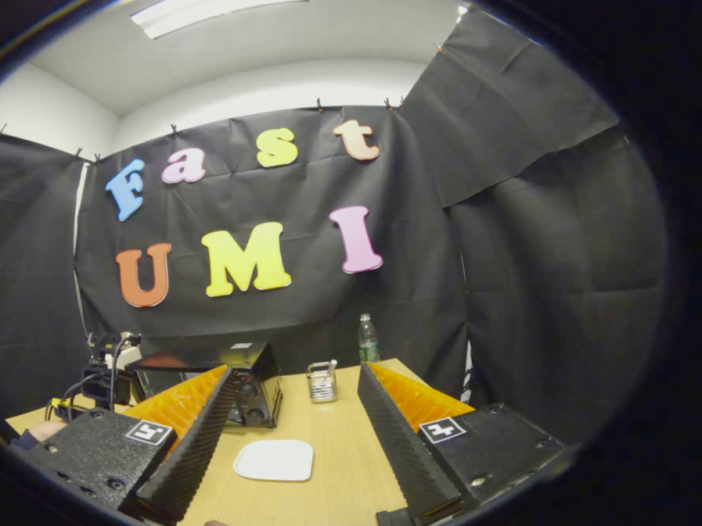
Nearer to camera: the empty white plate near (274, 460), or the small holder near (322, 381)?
The empty white plate
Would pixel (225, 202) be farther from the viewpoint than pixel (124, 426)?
Yes
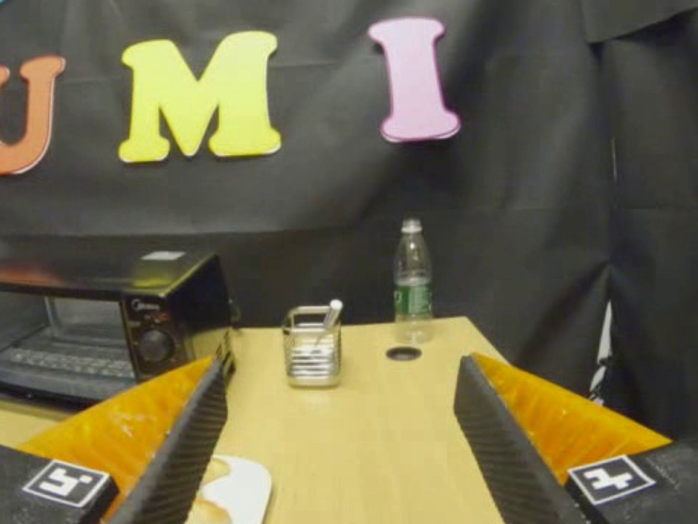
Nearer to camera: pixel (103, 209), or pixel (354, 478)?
Pixel (354, 478)
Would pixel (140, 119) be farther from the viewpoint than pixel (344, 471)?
Yes
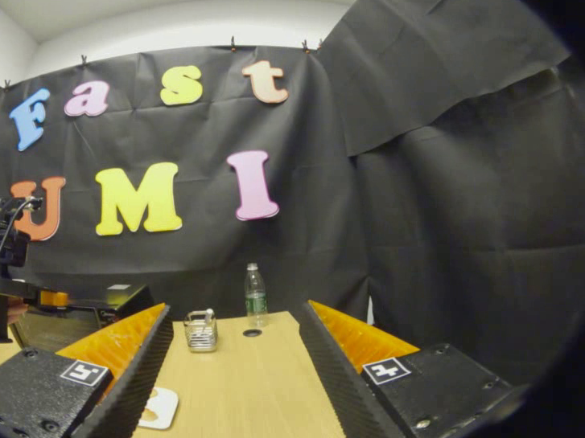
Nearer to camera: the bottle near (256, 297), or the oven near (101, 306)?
The oven
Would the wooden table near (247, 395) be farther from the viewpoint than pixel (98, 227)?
No
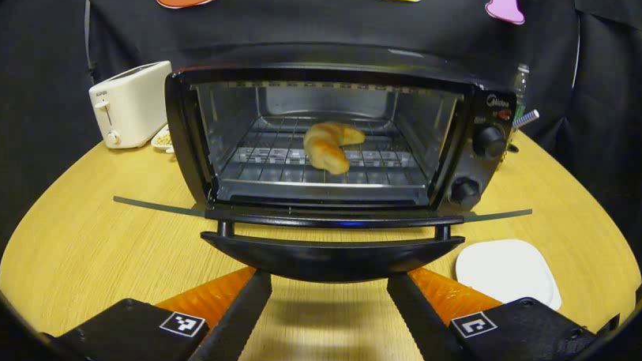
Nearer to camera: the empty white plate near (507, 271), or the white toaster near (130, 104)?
The empty white plate
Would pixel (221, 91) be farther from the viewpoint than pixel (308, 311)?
Yes
